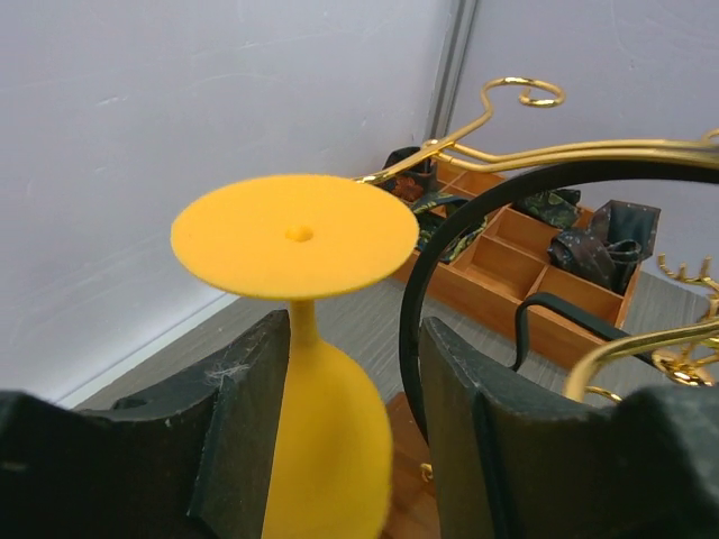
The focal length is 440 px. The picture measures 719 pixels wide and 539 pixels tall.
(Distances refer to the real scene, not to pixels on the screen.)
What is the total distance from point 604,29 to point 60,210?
24.59 inches

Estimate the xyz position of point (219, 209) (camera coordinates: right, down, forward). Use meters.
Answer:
(-0.044, -0.020, 0.138)

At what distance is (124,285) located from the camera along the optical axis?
0.376 meters

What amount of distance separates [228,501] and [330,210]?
8.9 cm

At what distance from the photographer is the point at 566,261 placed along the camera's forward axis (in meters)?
0.478

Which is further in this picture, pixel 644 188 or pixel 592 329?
pixel 644 188

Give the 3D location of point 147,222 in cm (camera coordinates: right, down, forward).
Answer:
(-17.8, -4.1, 36.8)

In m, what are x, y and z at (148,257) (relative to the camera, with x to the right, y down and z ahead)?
(-0.185, -0.012, 0.384)

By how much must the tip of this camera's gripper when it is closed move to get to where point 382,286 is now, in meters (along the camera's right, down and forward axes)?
(0.028, 0.001, 0.357)

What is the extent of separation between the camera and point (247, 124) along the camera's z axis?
0.409 metres

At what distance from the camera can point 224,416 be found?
78 mm

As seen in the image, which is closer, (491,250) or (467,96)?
(491,250)

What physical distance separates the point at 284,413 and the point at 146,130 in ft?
0.885

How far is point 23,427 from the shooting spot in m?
0.036

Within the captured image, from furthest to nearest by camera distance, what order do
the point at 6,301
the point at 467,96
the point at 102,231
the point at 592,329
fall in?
the point at 467,96, the point at 102,231, the point at 6,301, the point at 592,329

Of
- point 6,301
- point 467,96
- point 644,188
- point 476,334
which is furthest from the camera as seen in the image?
point 467,96

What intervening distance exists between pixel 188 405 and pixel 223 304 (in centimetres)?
41.0

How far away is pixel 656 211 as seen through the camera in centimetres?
50.8

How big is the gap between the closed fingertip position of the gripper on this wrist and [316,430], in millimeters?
46

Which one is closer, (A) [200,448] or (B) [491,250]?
(A) [200,448]

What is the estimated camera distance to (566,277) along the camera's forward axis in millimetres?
484

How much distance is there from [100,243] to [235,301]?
0.152 m

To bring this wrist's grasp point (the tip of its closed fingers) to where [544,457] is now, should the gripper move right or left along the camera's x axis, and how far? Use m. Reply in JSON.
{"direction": "right", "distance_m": 0.024}

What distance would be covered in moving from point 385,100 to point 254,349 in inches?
21.31

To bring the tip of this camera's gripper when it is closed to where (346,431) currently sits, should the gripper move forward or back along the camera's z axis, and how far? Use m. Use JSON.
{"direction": "forward", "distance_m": 0.022}

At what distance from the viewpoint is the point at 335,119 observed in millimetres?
513

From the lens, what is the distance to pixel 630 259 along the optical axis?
0.474 m
